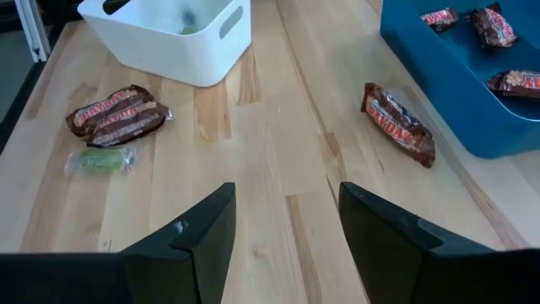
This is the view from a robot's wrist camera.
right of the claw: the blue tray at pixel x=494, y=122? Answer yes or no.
yes
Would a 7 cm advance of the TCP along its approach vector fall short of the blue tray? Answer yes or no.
yes
